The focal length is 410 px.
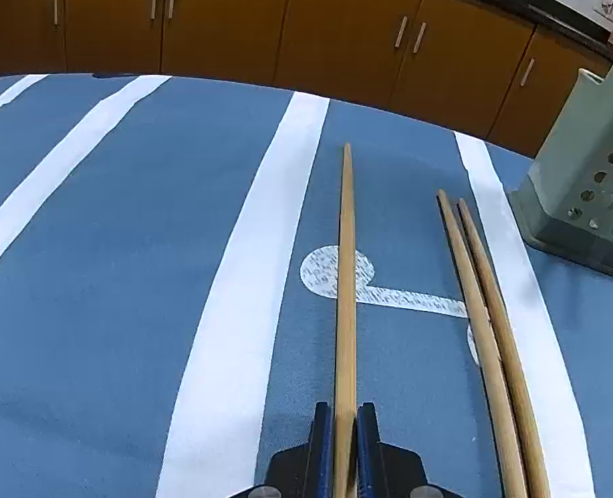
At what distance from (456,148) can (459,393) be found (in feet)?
0.714

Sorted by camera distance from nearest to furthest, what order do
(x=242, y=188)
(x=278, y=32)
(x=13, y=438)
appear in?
1. (x=13, y=438)
2. (x=242, y=188)
3. (x=278, y=32)

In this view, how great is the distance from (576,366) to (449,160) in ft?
0.566

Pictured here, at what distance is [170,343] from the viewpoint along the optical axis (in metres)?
0.138

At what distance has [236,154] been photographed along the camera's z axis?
23.6 centimetres

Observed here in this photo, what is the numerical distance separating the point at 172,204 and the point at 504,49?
1337 mm

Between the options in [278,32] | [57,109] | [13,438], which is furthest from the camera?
[278,32]

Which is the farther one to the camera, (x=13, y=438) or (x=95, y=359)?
(x=95, y=359)

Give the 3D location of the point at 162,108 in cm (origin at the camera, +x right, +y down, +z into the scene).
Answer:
(-10.2, -10.2, 26.9)

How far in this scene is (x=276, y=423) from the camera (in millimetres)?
123

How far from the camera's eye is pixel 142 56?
121.2 cm

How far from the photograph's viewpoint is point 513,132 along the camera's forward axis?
4.366 ft

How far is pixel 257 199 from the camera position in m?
0.207

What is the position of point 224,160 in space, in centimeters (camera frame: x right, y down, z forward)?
(-4.7, -5.1, 23.0)

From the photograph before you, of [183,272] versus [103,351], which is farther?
[183,272]

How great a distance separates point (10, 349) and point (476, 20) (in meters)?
1.385

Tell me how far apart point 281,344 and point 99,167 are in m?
0.150

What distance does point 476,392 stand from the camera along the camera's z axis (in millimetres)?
143

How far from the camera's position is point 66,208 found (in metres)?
0.182

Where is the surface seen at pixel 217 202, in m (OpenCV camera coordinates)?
(-0.044, -0.024, 0.201)

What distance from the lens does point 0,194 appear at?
0.602ft

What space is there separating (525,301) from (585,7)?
207.4cm
